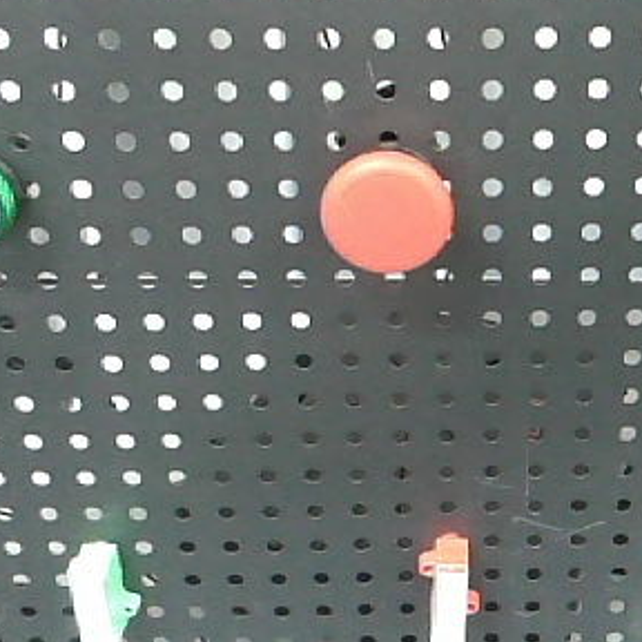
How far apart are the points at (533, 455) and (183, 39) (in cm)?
18.2
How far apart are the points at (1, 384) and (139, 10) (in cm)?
14.2
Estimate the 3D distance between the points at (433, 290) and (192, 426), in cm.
9.9
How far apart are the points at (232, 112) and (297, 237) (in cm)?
4.5
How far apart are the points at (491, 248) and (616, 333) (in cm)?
5.1
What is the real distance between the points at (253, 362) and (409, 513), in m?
0.082
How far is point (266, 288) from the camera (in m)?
0.355
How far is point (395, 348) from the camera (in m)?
0.366
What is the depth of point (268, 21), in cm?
31.6
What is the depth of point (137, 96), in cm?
32.6
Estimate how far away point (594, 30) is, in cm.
31.8
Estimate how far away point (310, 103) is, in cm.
32.7
